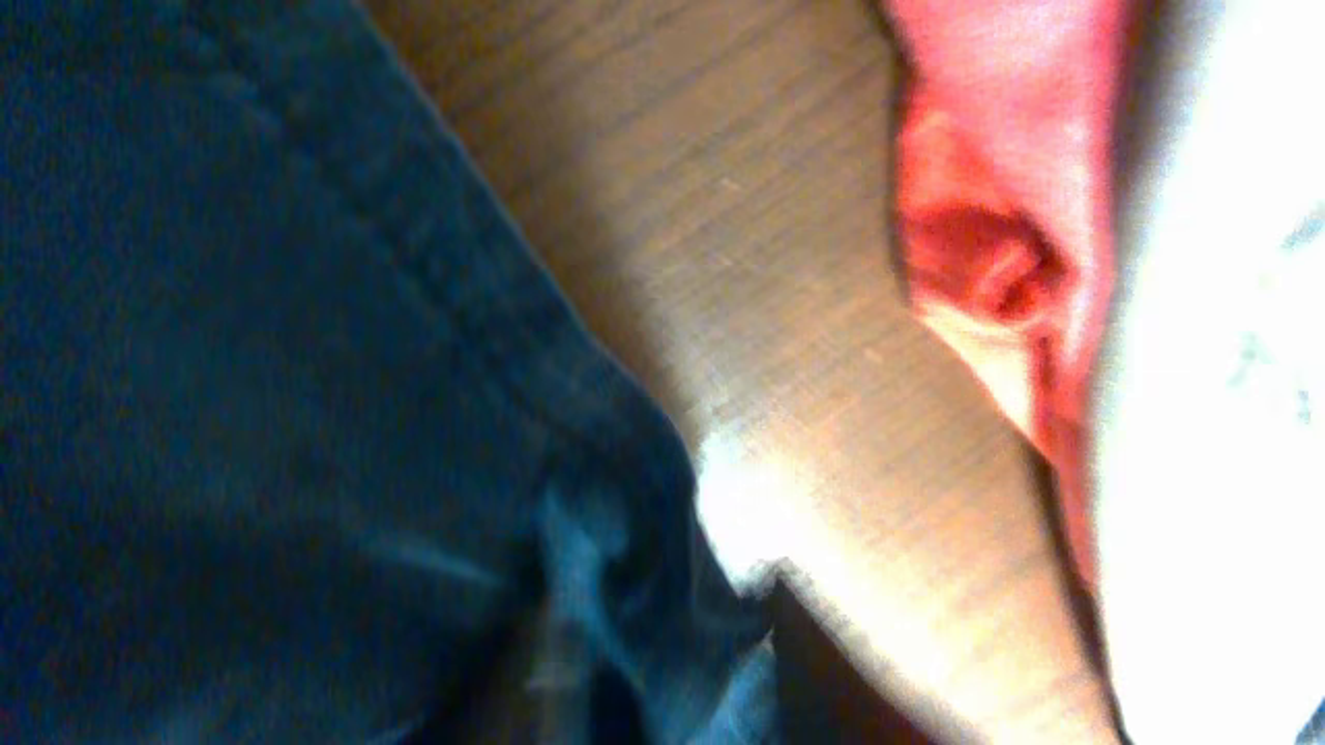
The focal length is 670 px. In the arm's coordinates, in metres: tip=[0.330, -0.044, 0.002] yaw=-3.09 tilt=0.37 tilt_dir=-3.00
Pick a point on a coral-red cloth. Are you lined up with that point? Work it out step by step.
Coral-red cloth: at (1005, 133)
Spot straight below the gripper: (629, 567)
Error right in the picture ≈ 0.040 m
Error up in the picture ≈ 0.064 m
Picture right, in the arm's axes = (cos(yaw), sin(yaw)) = (cos(-3.09), sin(-3.09)) = (-0.999, -0.052)
Picture up, in the arm's axes = (-sin(yaw), cos(yaw)) = (0.052, -0.999)
Move = error right * picture right + error up * picture up = 0.040 * (-0.999, -0.052) + 0.064 * (0.052, -0.999) = (-0.037, -0.066) m
Target = tip + move = (0.330, -0.044) + (-0.037, -0.066) = (0.293, -0.110) m
Distance to move = sqrt((-0.037)^2 + (-0.066)^2) = 0.076 m
Lined up (within 0.02 m)? 0.076 >= 0.02, so no
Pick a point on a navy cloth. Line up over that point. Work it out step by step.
Navy cloth: at (342, 464)
Spot straight below the gripper: (629, 567)
Error right in the picture ≈ -0.037 m
Error up in the picture ≈ 0.025 m
Picture right, in the arm's axes = (cos(yaw), sin(yaw)) = (cos(-3.09), sin(-3.09)) = (-0.999, -0.052)
Picture up, in the arm's axes = (-sin(yaw), cos(yaw)) = (0.052, -0.999)
Move = error right * picture right + error up * picture up = -0.037 * (-0.999, -0.052) + 0.025 * (0.052, -0.999) = (0.038, -0.023) m
Target = tip + move = (0.330, -0.044) + (0.038, -0.023) = (0.368, -0.067) m
Distance to move = sqrt(0.038^2 + (-0.023)^2) = 0.044 m
Lined up before moving (within 0.02 m)? 0.044 >= 0.02, so no
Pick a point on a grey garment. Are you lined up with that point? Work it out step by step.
Grey garment: at (1208, 445)
Spot straight below the gripper: (629, 567)
Error right in the picture ≈ 0.093 m
Error up in the picture ≈ 0.014 m
Picture right, in the arm's axes = (cos(yaw), sin(yaw)) = (cos(-3.09), sin(-3.09)) = (-0.999, -0.052)
Picture up, in the arm's axes = (-sin(yaw), cos(yaw)) = (0.052, -0.999)
Move = error right * picture right + error up * picture up = 0.093 * (-0.999, -0.052) + 0.014 * (0.052, -0.999) = (-0.092, -0.019) m
Target = tip + move = (0.330, -0.044) + (-0.092, -0.019) = (0.238, -0.063) m
Distance to move = sqrt((-0.092)^2 + (-0.019)^2) = 0.094 m
Lined up (within 0.02 m)? 0.094 >= 0.02, so no
